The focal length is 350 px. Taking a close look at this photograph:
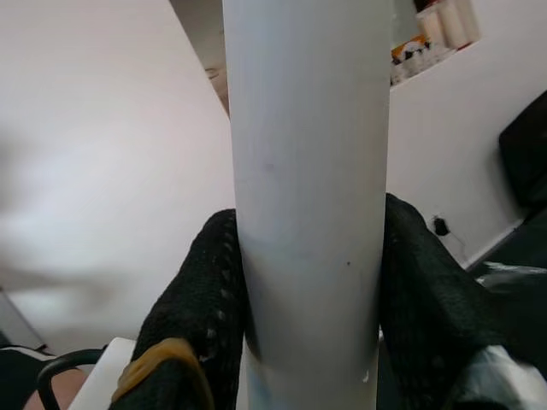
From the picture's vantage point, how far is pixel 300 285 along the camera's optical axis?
6.8cm

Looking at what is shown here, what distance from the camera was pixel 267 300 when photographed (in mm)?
73

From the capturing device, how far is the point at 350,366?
0.076m

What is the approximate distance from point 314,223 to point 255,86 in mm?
28

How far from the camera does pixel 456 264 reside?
66 millimetres

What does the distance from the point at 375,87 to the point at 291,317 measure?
49 millimetres

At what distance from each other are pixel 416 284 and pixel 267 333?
3.4 centimetres

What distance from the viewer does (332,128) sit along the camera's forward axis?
62 millimetres

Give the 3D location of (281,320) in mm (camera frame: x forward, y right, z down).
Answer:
(72, 2, 26)

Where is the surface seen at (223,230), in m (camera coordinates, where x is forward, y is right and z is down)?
(0.077, -0.011, 0.007)

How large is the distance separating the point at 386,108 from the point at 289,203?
27 millimetres

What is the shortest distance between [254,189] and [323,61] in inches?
1.07

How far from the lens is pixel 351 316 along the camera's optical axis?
2.82 inches

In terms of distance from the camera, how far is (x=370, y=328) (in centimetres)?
7.6

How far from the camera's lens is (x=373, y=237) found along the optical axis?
70 mm

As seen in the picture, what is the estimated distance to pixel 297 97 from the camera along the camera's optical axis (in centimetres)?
6.1

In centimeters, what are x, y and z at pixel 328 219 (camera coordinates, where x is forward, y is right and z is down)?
(6.5, 1.1, 0.4)

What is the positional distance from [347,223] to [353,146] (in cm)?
1.5
